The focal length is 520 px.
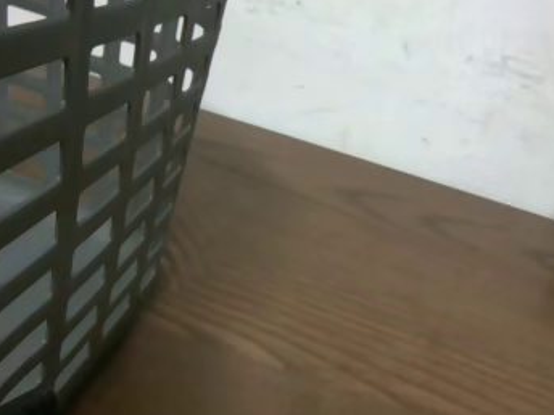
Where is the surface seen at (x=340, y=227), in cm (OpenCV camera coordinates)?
(5.9, 1.9, 47.5)

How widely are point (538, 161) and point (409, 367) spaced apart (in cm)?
33.9

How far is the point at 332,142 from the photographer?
61.8 cm

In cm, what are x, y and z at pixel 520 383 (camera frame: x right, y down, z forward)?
(17.0, 12.3, 34.8)

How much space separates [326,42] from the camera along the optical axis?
22.55 inches

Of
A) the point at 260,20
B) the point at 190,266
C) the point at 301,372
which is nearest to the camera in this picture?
the point at 301,372

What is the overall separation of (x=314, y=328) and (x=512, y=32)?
1.217 ft

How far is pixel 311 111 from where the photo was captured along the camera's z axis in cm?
60.9

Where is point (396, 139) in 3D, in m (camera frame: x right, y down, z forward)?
(0.138, -0.078, 0.596)

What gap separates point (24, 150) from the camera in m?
0.134

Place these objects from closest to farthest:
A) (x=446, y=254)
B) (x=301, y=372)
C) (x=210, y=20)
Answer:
(x=210, y=20) < (x=301, y=372) < (x=446, y=254)

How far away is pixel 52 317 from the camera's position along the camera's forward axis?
7.47 inches

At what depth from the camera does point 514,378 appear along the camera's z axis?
1.151 feet

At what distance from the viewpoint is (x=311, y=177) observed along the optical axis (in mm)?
548

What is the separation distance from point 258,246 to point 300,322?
0.088 meters

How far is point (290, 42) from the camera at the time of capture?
1.913 ft

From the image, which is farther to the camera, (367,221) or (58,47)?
(367,221)

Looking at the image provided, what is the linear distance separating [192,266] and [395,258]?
0.177 metres

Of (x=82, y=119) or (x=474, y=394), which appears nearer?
(x=82, y=119)

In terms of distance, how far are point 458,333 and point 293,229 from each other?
0.530 ft

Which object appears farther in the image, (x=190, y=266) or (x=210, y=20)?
(x=190, y=266)

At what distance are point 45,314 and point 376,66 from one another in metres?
0.469

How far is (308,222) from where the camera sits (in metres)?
0.468
